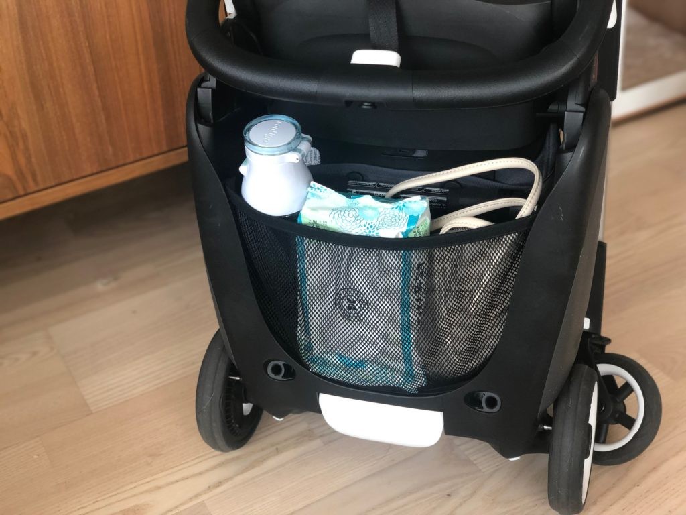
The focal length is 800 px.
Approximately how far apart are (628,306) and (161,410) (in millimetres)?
677

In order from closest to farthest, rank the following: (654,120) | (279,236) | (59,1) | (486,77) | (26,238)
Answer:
(486,77) < (279,236) < (59,1) < (26,238) < (654,120)

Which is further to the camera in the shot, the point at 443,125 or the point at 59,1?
the point at 59,1

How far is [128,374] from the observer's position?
3.63 feet

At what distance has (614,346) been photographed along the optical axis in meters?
1.10

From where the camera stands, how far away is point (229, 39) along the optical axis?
74cm

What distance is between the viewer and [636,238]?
4.23ft

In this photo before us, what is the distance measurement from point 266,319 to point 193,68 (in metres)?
0.48

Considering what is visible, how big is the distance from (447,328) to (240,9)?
380 millimetres

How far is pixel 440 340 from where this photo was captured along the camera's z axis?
30.7 inches

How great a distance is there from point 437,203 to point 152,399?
0.51 m

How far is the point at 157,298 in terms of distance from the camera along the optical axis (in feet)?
4.04

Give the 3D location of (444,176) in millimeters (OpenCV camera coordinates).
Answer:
(96, -77, 751)

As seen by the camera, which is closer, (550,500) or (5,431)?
(550,500)

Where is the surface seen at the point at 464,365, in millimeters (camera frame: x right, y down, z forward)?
(122, 108, 802)

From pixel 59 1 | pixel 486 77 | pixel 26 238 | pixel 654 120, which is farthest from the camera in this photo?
pixel 654 120

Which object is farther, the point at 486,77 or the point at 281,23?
the point at 281,23

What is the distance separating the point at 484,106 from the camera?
0.65m

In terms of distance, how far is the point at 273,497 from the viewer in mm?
936

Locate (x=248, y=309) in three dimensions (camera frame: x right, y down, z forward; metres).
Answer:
(-0.10, 0.05, 0.83)

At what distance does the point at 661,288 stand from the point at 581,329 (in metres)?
0.43

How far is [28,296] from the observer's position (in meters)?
1.24

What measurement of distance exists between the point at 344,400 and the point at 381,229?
0.74 feet
